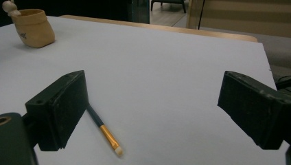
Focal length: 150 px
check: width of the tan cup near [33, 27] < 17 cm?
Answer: yes
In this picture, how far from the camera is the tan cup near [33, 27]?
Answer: 35 cm
